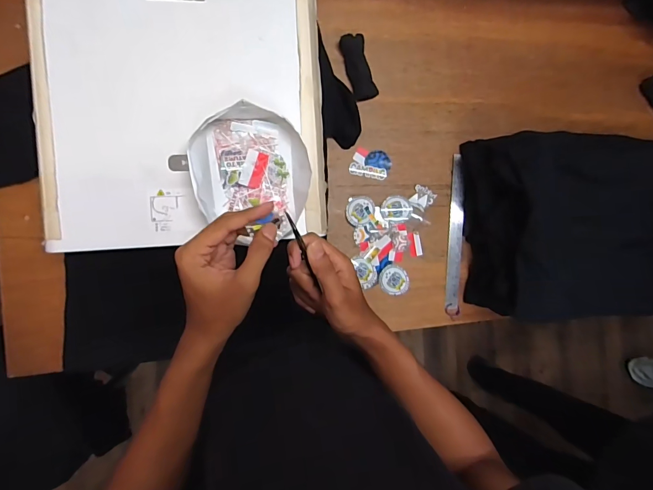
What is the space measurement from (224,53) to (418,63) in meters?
0.423

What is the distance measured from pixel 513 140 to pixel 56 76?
2.334 ft

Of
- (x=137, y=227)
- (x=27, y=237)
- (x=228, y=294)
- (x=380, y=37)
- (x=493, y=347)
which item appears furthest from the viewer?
(x=493, y=347)

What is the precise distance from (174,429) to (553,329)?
1.816m

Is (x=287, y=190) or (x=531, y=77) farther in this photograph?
(x=531, y=77)

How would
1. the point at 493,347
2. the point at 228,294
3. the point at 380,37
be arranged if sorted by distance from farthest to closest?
1. the point at 493,347
2. the point at 380,37
3. the point at 228,294

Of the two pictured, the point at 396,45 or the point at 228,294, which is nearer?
the point at 228,294

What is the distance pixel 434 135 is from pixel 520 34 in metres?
0.292

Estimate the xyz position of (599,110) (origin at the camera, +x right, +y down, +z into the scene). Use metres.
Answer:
(0.625, -0.308, 0.835)

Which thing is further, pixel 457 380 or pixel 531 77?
pixel 457 380

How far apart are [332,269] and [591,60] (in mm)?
849

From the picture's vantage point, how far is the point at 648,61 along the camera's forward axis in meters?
0.839

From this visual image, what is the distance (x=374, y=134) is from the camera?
0.759m

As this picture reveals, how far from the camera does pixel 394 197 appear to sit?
0.762 m

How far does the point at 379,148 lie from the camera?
2.507 ft

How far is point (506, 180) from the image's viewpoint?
0.650 metres

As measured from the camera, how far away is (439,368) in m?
1.649

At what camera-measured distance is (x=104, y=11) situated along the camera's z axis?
533mm

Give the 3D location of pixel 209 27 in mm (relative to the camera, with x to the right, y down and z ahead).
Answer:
(-174, -322, 552)

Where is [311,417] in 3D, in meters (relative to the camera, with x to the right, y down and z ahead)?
(-0.021, 0.242, 0.519)

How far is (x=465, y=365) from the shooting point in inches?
64.52

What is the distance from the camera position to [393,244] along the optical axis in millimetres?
766

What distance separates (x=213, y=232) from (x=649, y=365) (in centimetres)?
212.9
